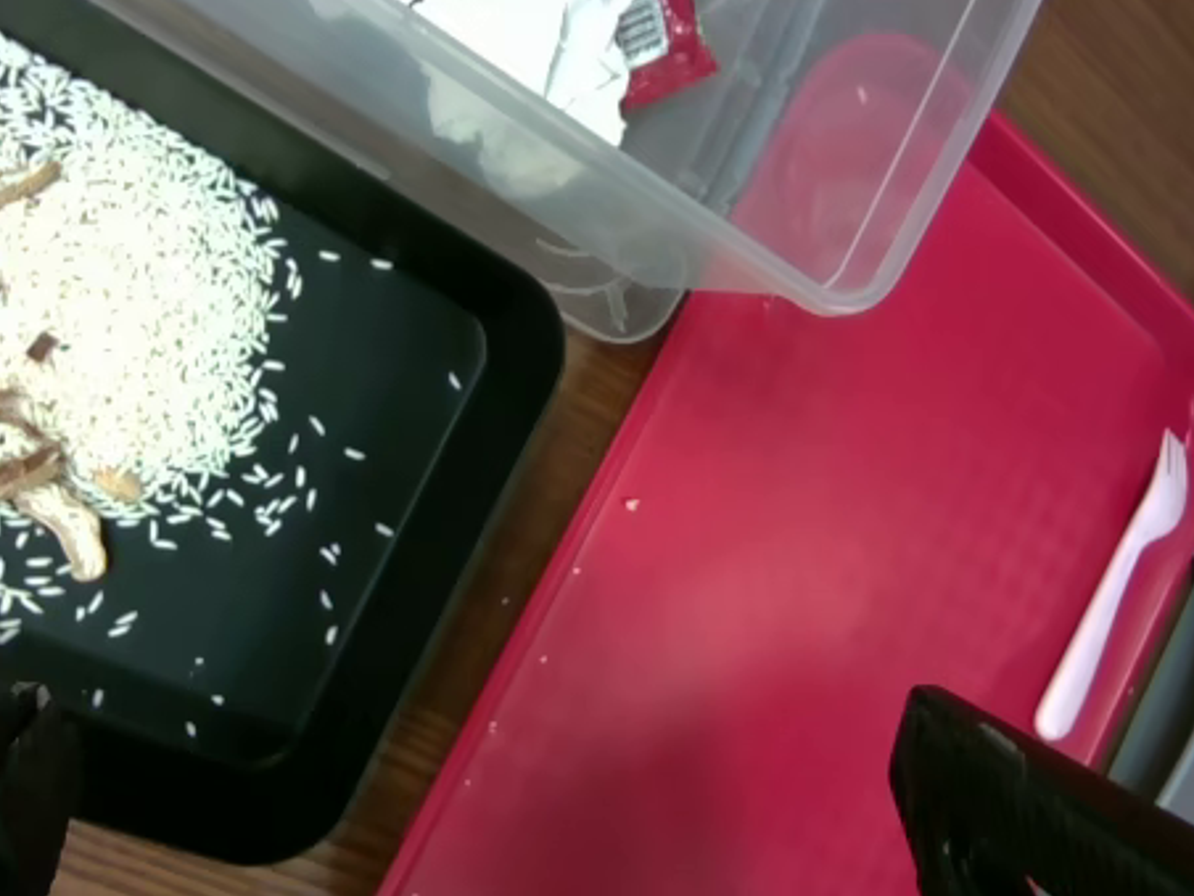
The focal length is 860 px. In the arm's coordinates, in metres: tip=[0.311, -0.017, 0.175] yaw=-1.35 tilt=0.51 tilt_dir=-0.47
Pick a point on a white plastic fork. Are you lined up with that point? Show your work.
White plastic fork: pixel (1155, 519)
Where the gripper would land: (284, 496)
Error right in the image ≈ 0.400 m
Error up in the image ≈ -0.026 m
Image right, in the arm's axes = (cos(yaw), sin(yaw)) = (cos(-1.35), sin(-1.35)) = (0.219, -0.976)
Image up, in the arm's axes = (-sin(yaw), cos(yaw)) = (0.976, 0.219)
Move = error right · image right + error up · image up = 0.400 · (0.219, -0.976) + (-0.026) · (0.976, 0.219) = (0.062, -0.396) m
Goal = tip + move = (0.311, -0.017) + (0.062, -0.396) = (0.373, -0.413) m
Length of the move = √(0.062² + (-0.396)²) = 0.401 m
Lined up (within 0.02 m)? 0.401 ≥ 0.02, so no
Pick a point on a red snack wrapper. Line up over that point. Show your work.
Red snack wrapper: pixel (669, 56)
Where the gripper would land: (284, 496)
Error right in the image ≈ 0.125 m
Error up in the image ≈ 0.146 m
Image right, in the arm's axes = (cos(yaw), sin(yaw)) = (cos(-1.35), sin(-1.35)) = (0.219, -0.976)
Image up, in the arm's axes = (-sin(yaw), cos(yaw)) = (0.976, 0.219)
Move = error right · image right + error up · image up = 0.125 · (0.219, -0.976) + 0.146 · (0.976, 0.219) = (0.170, -0.090) m
Goal = tip + move = (0.311, -0.017) + (0.170, -0.090) = (0.481, -0.107) m
Length of the move = √(0.170² + (-0.090)²) = 0.192 m
Lined up to begin with (within 0.02 m)? 0.192 ≥ 0.02, so no
